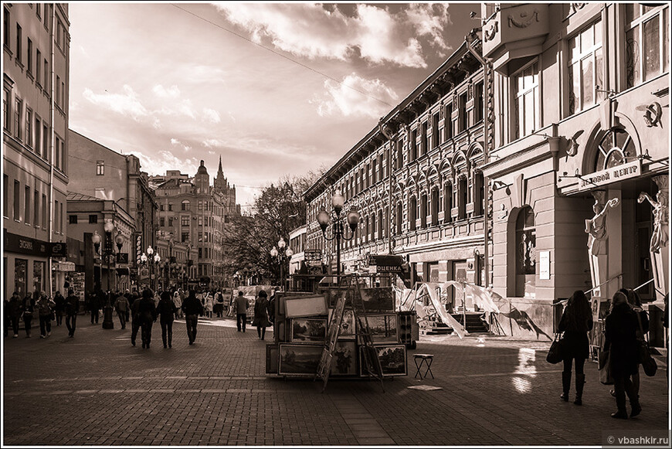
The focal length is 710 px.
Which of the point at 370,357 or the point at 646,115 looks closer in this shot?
the point at 370,357

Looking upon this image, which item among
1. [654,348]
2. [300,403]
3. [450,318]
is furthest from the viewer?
[450,318]

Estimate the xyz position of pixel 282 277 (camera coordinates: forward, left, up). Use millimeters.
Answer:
(17500, 1315, -1287)

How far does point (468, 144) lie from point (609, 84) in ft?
41.7

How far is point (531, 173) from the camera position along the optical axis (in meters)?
24.0

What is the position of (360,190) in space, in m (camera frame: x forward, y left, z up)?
(54.88, -1.87, 2.61)

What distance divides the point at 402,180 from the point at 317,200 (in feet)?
101

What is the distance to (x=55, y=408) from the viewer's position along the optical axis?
33.7 feet

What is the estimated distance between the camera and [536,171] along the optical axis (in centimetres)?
2356

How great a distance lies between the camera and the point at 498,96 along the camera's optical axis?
2678 cm

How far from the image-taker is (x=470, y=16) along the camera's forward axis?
29.0 meters

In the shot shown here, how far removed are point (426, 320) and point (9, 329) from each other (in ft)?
53.1

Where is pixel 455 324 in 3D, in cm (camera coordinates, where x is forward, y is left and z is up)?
(2511, -420, -350)

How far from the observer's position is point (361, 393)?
12172mm

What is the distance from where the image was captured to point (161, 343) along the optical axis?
22688 mm

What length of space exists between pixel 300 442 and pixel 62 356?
1203 cm

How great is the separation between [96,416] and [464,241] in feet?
80.0

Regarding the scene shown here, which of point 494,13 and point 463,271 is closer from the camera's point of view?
point 494,13

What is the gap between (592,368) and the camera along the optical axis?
15.1 m

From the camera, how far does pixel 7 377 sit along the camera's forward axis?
46.3 feet

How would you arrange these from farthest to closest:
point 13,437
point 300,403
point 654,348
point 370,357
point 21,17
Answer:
point 21,17, point 654,348, point 370,357, point 300,403, point 13,437

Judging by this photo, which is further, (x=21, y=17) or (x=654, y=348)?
(x=21, y=17)

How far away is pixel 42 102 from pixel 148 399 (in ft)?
91.4
